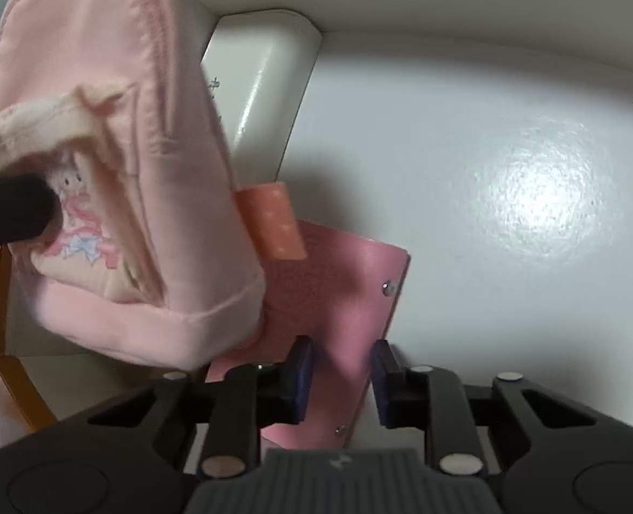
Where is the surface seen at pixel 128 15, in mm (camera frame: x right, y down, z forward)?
(-41, -51, 68)

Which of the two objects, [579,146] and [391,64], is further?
[391,64]

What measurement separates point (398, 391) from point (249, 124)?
0.520 ft

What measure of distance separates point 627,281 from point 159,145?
0.585ft

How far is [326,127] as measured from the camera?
0.209m

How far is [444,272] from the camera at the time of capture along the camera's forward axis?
0.572 feet

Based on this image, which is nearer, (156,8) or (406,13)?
(156,8)

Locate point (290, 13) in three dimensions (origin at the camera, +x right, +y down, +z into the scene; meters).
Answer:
(-0.017, -0.138, 0.200)

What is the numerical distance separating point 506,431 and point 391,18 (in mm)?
199

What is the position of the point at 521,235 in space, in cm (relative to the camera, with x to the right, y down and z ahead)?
(8.9, -0.9, 16.0)

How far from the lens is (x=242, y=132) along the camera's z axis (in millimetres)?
203

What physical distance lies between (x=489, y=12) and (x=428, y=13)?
0.032 metres

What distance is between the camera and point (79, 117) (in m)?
0.074

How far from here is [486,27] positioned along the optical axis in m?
0.164

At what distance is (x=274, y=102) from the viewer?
0.199 meters

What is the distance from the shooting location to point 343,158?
0.666ft

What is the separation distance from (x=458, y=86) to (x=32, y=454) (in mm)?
211

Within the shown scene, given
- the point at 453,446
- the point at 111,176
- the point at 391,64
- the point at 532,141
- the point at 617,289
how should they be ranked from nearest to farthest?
the point at 453,446 → the point at 111,176 → the point at 617,289 → the point at 532,141 → the point at 391,64

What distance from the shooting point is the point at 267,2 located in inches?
7.95

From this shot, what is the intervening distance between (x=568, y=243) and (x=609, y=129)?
0.192 feet

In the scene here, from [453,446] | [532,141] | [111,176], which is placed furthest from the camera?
[532,141]

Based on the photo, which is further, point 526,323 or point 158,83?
point 526,323

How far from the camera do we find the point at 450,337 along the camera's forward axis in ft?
0.554
